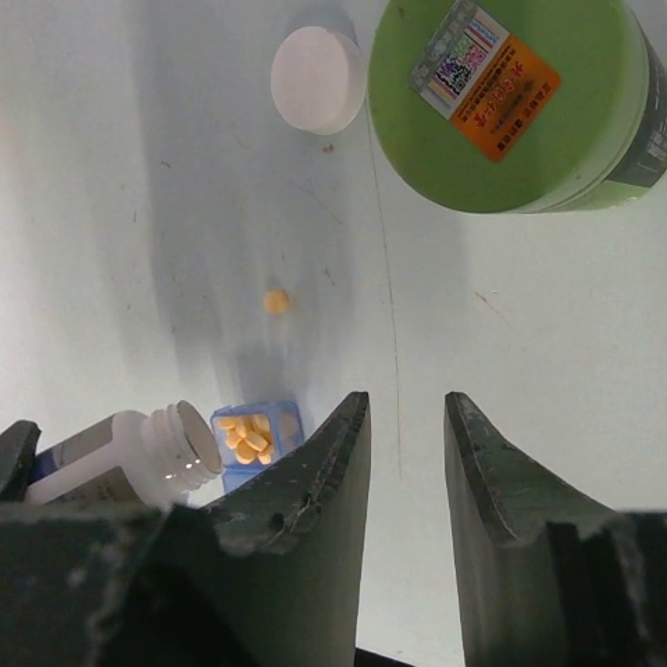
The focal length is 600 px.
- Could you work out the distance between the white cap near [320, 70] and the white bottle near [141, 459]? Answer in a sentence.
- The 3D distance between the white cap near [320, 70] and the white bottle near [141, 459] comes to 16.5 cm.
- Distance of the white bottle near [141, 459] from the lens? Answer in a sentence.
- The white bottle near [141, 459] lies at roughly 22.9 cm from the camera.
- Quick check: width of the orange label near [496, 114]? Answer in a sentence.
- The orange label near [496, 114] is approximately 1.2 cm in width.
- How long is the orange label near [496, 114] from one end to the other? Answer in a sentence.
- The overall length of the orange label near [496, 114] works out to 1.8 cm.
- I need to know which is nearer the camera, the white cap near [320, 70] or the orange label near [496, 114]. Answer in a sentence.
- Of the two, the white cap near [320, 70] and the orange label near [496, 114], the one nearest the camera is the orange label.
